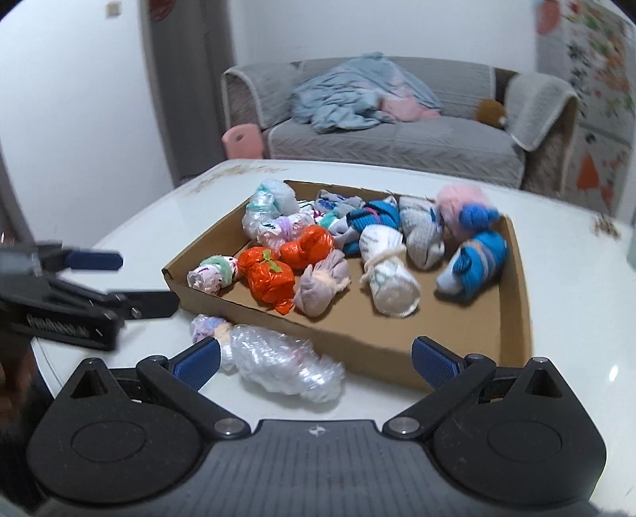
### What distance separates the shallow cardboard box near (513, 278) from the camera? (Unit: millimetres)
I'd say 219 millimetres.

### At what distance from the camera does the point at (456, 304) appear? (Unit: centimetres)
I'd estimate 25.3 centimetres.

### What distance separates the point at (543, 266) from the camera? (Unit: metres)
The depth is 0.287 metres.

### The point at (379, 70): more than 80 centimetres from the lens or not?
Yes

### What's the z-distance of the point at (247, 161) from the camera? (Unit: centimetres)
The point at (247, 161) sits about 67.1 centimetres away.

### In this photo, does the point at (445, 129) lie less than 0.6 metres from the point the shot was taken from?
No

